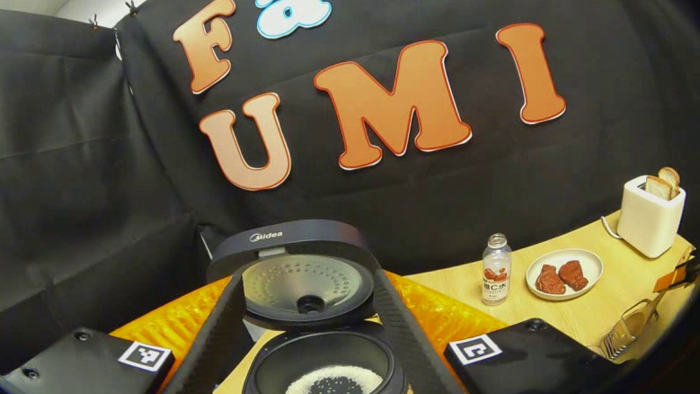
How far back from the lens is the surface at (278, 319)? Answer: 43.2 cm.
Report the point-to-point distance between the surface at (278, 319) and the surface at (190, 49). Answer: Roughly 99.6 cm.
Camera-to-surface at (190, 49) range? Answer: Somewhere near 77.4 cm.
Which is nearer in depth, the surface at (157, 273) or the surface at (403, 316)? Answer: The surface at (403, 316) is closer.
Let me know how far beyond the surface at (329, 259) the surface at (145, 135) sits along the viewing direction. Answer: Estimated 54.6 cm.
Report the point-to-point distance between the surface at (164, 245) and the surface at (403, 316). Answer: Approximately 100.4 cm.
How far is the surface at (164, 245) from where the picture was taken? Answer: Looks like 85.3 cm.
